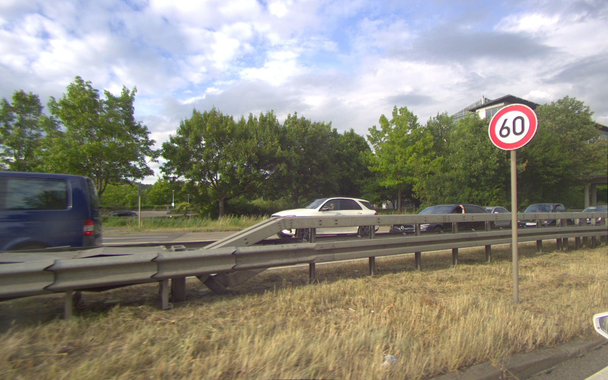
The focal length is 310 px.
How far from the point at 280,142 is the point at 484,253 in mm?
24933

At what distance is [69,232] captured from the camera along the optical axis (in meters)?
5.58

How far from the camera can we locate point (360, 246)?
560 centimetres

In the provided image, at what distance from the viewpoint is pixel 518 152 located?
35.4 meters

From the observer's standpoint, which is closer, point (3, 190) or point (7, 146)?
point (3, 190)

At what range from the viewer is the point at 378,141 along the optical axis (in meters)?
37.1

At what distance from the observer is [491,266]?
21.3 feet

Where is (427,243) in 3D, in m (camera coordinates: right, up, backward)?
(2.50, -1.01, -6.42)

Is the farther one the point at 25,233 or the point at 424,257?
the point at 424,257

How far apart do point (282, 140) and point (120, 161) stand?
46.9 ft

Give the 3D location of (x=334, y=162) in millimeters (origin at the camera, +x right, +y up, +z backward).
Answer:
(3786, 3837, -42218)

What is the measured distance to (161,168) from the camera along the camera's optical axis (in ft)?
99.3

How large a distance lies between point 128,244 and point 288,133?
1204 inches

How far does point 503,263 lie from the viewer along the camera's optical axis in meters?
7.13

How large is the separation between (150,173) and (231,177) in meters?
7.30

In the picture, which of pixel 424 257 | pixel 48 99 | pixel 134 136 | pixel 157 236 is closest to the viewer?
pixel 424 257

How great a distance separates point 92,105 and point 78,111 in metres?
1.80

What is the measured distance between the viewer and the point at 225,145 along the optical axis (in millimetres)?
23807

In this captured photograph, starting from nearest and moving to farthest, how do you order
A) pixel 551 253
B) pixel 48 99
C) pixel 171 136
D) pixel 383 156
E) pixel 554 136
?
1. pixel 551 253
2. pixel 48 99
3. pixel 171 136
4. pixel 383 156
5. pixel 554 136

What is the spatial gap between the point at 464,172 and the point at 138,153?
31.8 m

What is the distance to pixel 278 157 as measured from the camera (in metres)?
27.1

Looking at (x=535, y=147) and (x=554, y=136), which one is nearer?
(x=535, y=147)

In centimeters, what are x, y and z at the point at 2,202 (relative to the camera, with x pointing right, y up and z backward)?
(-508, -17, -521)
